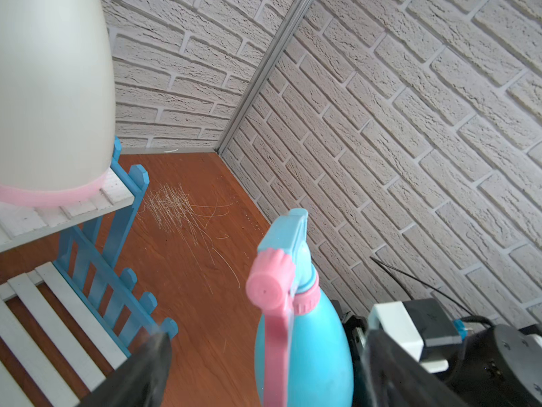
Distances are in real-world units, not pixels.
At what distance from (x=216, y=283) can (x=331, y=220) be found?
0.386 meters

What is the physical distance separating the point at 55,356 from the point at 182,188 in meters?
0.419

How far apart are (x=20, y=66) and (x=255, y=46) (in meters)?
0.675

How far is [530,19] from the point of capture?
1.415 feet

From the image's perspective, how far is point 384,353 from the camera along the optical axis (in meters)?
0.078

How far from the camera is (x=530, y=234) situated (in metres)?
0.479

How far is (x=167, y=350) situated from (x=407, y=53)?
27.17 inches

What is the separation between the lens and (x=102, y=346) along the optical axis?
330mm

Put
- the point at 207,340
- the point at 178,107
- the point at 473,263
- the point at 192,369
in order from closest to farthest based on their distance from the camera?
the point at 192,369, the point at 207,340, the point at 473,263, the point at 178,107

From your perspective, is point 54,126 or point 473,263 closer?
point 54,126

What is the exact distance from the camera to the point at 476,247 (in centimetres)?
52.7

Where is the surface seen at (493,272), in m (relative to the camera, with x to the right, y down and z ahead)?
(0.510, 0.149, 0.518)

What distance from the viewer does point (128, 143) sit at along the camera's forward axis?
62.1 centimetres

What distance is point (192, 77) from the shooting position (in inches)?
23.74

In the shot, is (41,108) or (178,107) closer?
(41,108)

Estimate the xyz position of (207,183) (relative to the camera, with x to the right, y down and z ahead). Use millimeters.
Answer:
(-204, -59, 731)

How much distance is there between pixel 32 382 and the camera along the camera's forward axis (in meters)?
0.279

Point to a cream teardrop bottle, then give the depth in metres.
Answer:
(27,92), 0.114 metres
